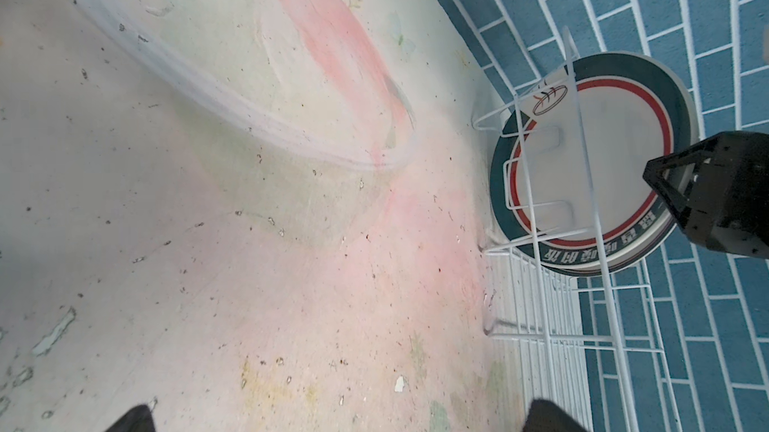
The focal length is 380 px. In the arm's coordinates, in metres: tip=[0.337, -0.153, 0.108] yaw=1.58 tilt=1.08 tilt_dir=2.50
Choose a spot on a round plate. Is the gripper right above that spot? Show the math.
Round plate: at (641, 122)
Where the gripper would land: (165, 376)
Gap right in the picture ≈ 0.307 m
Gap up in the picture ≈ 0.170 m
Picture right, in the arm's axes = (cos(yaw), sin(yaw)) = (cos(1.58), sin(1.58)) = (-0.009, 1.000)
Picture up, in the arm's axes = (-sin(yaw), cos(yaw)) = (-1.000, -0.009)
Move = gap right × picture right + gap up × picture up = 0.307 × (-0.009, 1.000) + 0.170 × (-1.000, -0.009) = (-0.173, 0.305) m
Goal = tip + move = (0.337, -0.153) + (-0.173, 0.305) = (0.164, 0.152) m
Length of the move = √((-0.173)² + 0.305²) = 0.351 m
Lined up (within 0.02 m)? 0.351 ≥ 0.02, so no
